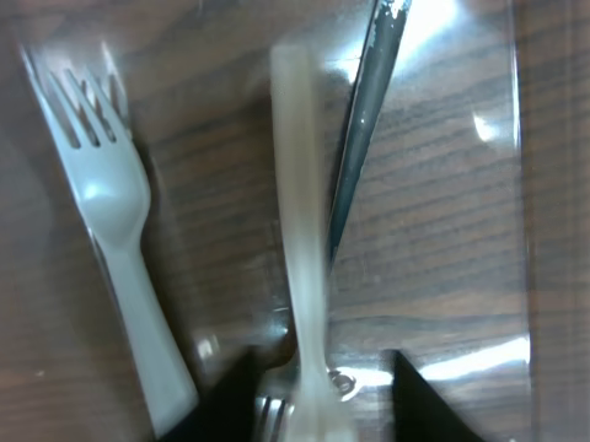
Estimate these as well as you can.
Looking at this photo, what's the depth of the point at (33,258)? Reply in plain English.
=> Roughly 16 cm.
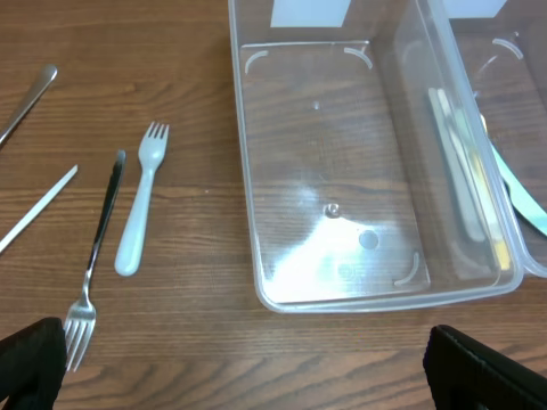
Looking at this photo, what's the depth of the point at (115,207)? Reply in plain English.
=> Roughly 34 cm.
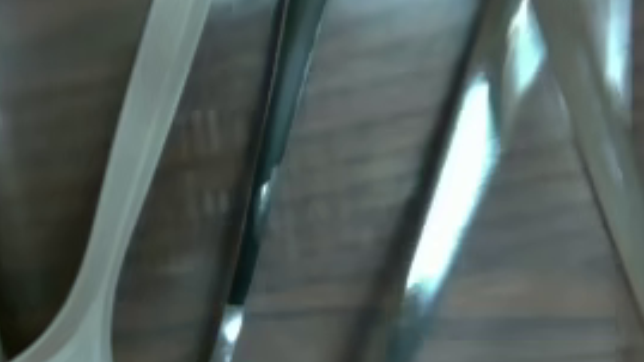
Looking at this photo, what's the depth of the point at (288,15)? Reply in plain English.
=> Roughly 16 cm.
